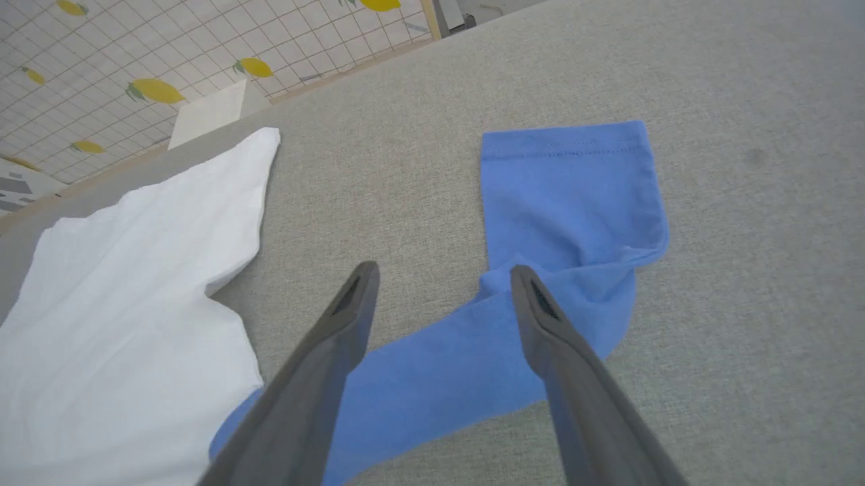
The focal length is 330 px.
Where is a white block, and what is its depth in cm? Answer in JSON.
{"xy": [220, 109], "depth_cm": 79.5}
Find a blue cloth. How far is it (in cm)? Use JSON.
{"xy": [575, 220], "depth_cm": 19.1}
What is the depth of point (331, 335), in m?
0.078
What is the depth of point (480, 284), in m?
0.182
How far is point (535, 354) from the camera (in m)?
0.086
